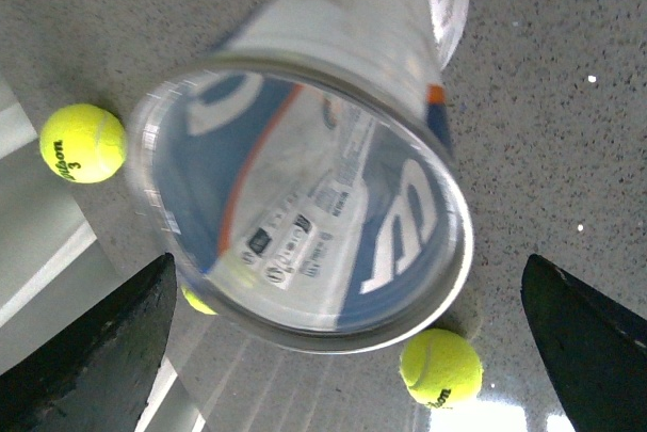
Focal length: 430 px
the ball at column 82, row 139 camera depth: 35 cm
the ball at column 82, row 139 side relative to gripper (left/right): left
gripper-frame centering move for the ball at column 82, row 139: left by 19 cm and down by 7 cm
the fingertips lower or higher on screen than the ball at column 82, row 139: lower
